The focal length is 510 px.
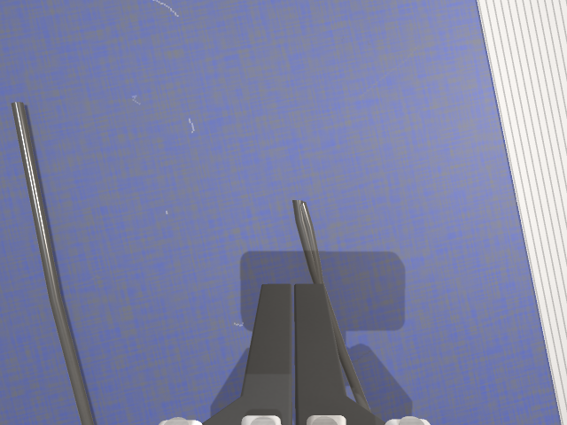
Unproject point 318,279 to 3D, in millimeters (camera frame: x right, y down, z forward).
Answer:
(15, 29, 216)

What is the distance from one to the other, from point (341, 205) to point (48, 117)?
129 mm

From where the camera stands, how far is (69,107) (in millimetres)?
212

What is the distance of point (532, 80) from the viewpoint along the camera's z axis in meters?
0.932

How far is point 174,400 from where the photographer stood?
0.219 meters

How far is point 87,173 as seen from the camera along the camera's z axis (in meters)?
0.213

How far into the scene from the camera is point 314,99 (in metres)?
0.220

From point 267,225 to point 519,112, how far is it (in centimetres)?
86.1

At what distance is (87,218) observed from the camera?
0.700 ft

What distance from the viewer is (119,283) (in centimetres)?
21.5

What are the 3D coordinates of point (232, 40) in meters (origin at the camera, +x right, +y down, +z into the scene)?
(-0.022, -0.073, 0.216)

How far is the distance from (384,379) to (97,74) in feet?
0.593

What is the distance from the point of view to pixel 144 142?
215 millimetres

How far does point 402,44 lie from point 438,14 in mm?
21

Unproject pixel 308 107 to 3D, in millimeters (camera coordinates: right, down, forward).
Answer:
(11, -46, 220)

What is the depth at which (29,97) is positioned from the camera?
210 mm
